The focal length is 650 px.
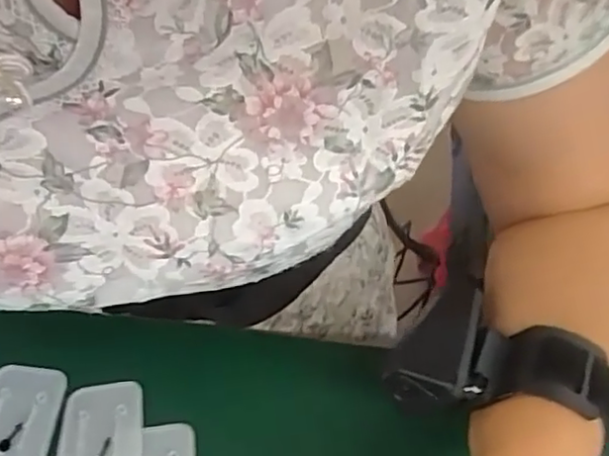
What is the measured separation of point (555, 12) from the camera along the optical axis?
248 mm

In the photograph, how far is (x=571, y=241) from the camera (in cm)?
30.4

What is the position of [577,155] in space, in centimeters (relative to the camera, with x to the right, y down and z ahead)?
(12.6, -3.3, 30.7)

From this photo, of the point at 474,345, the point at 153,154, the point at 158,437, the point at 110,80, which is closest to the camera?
the point at 110,80

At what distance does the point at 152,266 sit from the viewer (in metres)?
0.269

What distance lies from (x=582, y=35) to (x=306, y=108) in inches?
4.40

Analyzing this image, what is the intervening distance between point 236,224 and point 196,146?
0.035 meters

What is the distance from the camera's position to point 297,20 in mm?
222

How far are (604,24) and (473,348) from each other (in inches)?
5.52

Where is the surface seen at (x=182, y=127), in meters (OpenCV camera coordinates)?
(-0.045, -0.037, 0.241)

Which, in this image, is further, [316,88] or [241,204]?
[241,204]

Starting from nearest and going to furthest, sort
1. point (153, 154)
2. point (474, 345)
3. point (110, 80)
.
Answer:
point (110, 80), point (153, 154), point (474, 345)

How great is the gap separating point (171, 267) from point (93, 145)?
0.060 m

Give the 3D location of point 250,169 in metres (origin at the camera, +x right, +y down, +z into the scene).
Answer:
(-0.021, -0.022, 0.252)

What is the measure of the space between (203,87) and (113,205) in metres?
0.059

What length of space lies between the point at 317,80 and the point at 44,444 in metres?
0.249

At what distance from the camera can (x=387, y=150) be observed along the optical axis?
0.822 ft

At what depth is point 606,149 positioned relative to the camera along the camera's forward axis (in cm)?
30.5

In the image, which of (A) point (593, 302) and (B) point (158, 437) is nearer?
(A) point (593, 302)

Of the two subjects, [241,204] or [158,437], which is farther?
[158,437]

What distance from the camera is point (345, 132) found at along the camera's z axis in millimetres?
247

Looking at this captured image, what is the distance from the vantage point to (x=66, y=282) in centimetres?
26.4

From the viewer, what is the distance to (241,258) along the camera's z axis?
0.271m
